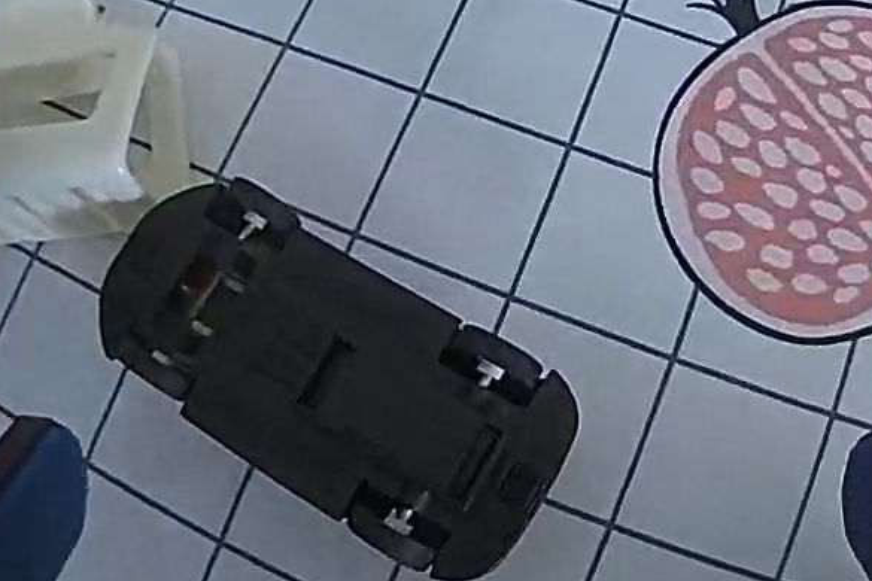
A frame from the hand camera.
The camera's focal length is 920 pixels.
Q1. Sweeping the white hair clip farther from the black toy car: fingers go on which side of the white hair clip, right or left, in the camera view?
A1. right

Q2. Would a hand coming straight in from the right edge of the frame pass the black toy car's horizontal position before reaching the white hair clip's?
A2. yes

Q3. Suppose the image is mirrored top-to-bottom; is the black toy car then positioned higher in it than the white hair clip?
A3. yes

